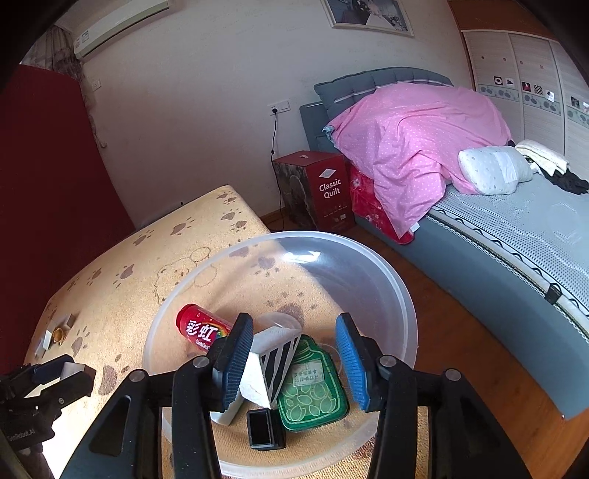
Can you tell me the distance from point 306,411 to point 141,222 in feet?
6.17

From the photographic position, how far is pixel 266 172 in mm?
1653

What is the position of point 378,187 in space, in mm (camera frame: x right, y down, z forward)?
(426, -375, 1076)

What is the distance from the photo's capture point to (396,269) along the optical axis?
3.690 feet

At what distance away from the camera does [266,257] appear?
275mm

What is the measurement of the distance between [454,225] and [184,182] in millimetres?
1703

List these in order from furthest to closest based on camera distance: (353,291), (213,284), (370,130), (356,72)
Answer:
(356,72)
(370,130)
(213,284)
(353,291)

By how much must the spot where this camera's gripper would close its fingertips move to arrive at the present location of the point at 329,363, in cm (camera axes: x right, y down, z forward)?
(2.0, 2.9, 0.4)

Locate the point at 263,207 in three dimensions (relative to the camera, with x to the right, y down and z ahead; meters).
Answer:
(-0.256, -0.422, 1.781)

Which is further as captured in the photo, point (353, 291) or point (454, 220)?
point (454, 220)

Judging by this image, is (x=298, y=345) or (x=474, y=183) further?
(x=474, y=183)

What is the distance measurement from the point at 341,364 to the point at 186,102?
70.00 inches

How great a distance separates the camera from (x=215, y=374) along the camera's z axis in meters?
0.07

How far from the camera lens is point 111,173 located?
1197 mm

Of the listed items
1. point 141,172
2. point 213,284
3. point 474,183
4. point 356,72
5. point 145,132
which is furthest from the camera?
point 356,72

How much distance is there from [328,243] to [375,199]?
108.6cm

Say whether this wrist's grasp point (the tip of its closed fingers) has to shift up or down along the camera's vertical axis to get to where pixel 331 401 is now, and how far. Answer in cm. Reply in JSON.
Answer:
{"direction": "down", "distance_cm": 4.7}

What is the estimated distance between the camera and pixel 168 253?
1.171ft

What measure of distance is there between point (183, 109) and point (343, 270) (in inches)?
66.79

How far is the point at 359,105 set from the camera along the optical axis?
1272 mm

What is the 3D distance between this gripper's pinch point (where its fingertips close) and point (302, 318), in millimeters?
68

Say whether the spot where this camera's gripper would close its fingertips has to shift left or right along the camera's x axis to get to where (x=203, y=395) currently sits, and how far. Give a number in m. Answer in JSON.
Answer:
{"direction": "left", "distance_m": 0.031}

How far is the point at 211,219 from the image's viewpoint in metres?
0.42

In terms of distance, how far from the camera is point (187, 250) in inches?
13.59

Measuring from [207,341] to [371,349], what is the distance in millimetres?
128

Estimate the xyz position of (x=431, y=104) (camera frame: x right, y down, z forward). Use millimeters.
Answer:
(738, -841, 847)

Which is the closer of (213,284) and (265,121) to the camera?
(213,284)
